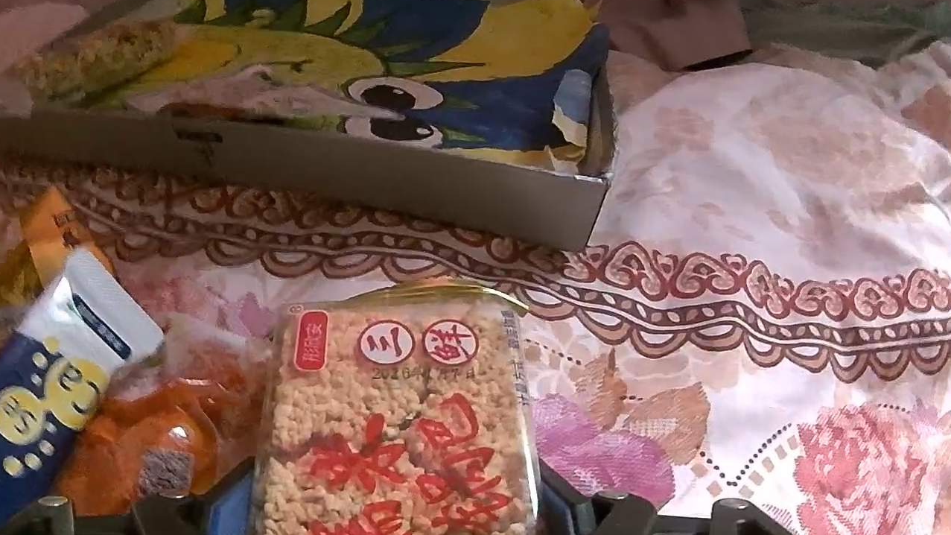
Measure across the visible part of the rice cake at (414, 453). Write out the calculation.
Physical span ≈ 6.4 cm
Edge pixels: (258, 455), (535, 453)
Apparent span = √((535 - 258)² + (455 - 453)²) = 277 px
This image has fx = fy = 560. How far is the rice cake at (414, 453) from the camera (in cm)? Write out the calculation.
Depth = focal length × physical span / apparent span = 560 × 6.4 / 277 = 12.9 cm
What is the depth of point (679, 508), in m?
0.155
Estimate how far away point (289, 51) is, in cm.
34.4
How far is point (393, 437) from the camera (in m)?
0.128
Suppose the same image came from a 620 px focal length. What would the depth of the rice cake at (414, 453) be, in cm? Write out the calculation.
Depth = focal length × physical span / apparent span = 620 × 6.4 / 277 = 14.3 cm
